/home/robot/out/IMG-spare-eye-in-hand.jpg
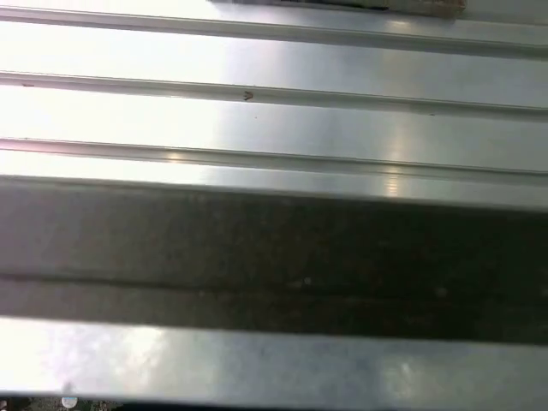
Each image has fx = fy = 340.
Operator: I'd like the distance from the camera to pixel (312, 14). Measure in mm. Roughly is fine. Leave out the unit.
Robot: 208
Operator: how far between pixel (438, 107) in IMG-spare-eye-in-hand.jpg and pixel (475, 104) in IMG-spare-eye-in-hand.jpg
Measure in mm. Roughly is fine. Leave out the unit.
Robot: 22
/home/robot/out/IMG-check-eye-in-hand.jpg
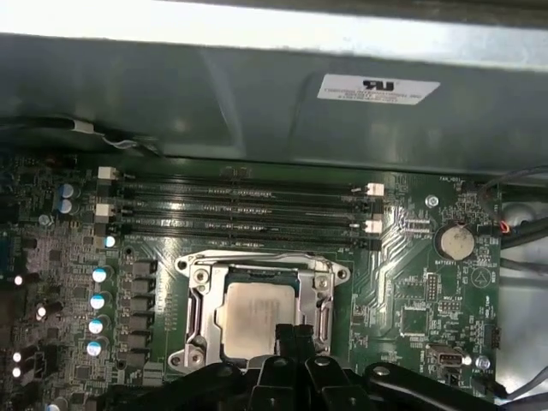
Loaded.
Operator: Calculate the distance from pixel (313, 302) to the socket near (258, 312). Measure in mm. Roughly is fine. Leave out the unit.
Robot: 32
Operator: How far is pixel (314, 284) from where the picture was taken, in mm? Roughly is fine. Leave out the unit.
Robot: 195
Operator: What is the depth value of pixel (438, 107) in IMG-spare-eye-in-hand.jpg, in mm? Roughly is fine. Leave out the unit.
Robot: 208
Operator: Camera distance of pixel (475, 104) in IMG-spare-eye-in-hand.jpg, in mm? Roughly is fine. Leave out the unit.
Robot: 206
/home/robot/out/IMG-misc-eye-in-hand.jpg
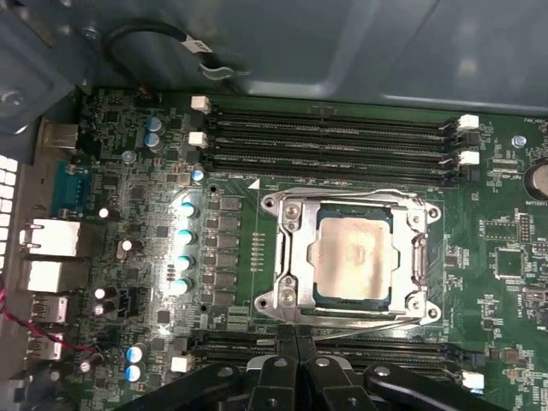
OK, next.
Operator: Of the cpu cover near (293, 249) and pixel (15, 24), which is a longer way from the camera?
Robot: cpu cover near (293, 249)
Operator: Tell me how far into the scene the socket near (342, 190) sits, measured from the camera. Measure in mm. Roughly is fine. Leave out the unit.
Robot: 194
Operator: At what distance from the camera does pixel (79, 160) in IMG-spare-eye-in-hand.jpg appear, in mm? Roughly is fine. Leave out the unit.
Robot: 201
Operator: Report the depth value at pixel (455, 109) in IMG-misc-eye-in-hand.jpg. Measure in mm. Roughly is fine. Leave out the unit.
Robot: 201
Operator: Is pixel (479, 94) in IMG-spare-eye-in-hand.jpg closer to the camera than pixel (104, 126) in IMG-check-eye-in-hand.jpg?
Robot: Nope
